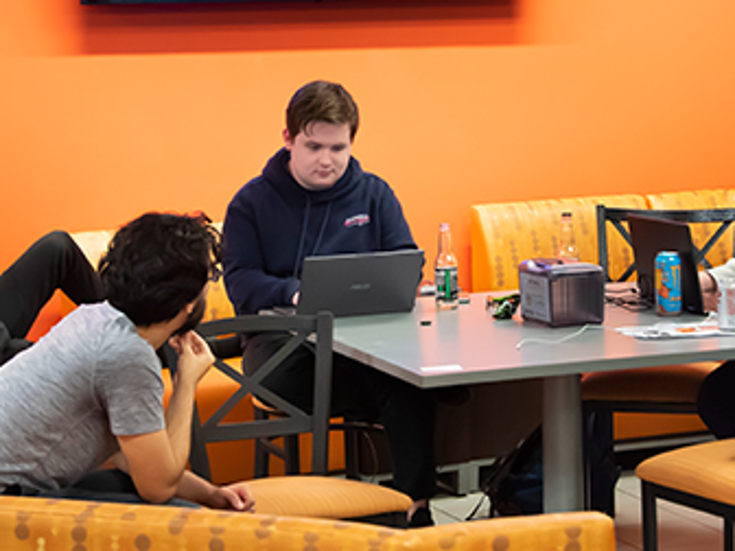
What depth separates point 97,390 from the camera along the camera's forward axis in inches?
86.2

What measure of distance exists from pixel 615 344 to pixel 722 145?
293 cm

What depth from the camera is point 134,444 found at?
2.20 meters

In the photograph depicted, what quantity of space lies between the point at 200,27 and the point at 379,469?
1.82 meters

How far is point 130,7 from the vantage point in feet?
15.4

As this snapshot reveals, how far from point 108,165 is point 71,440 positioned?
8.69ft

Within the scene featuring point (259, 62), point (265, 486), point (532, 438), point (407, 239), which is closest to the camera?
point (265, 486)

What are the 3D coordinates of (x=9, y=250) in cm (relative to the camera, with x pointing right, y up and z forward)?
(-131, 9, 467)

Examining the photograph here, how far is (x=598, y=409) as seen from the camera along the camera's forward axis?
3678 mm

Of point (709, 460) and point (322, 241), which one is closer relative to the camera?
point (709, 460)

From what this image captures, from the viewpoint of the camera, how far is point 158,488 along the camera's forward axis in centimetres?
226

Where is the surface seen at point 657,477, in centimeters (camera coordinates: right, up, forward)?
(68, -47, 292)

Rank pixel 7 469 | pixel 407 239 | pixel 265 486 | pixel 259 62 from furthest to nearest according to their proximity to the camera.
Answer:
pixel 259 62 > pixel 407 239 > pixel 265 486 > pixel 7 469

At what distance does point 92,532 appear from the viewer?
155 centimetres

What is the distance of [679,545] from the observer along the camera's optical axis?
3.77m

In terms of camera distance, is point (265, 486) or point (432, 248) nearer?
point (265, 486)

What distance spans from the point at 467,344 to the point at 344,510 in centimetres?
53

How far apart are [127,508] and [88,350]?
655mm

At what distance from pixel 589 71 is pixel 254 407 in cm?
229

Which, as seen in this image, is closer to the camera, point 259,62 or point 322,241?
point 322,241

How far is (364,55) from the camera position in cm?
498

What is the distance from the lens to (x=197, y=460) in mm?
2953

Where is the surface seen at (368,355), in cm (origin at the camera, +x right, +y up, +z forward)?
(0, -18, 290)
